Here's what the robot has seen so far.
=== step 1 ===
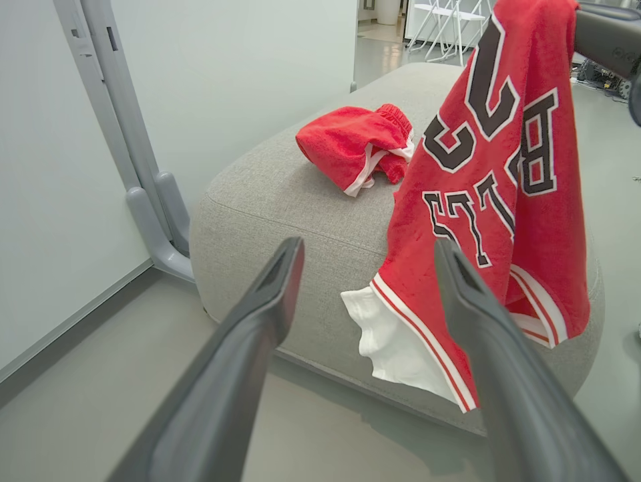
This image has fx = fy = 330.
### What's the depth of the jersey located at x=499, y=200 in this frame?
20.2 centimeters

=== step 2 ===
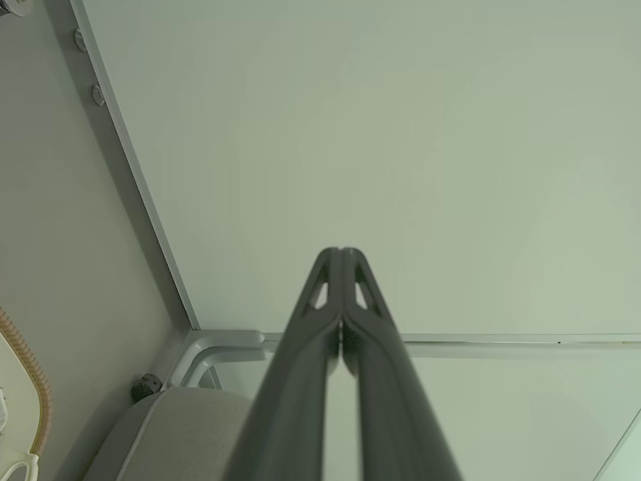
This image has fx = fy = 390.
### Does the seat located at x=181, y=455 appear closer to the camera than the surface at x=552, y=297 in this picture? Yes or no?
Yes

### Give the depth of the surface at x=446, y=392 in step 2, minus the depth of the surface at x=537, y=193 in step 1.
74.8 centimeters

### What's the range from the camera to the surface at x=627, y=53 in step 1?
14.9 centimeters

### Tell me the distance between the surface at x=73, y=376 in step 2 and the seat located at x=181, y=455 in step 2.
22.4 centimeters

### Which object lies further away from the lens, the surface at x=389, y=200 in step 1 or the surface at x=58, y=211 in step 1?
The surface at x=58, y=211 in step 1

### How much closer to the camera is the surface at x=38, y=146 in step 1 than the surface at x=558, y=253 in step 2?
22.8 centimeters

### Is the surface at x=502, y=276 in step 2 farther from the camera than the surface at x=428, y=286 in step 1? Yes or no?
Yes

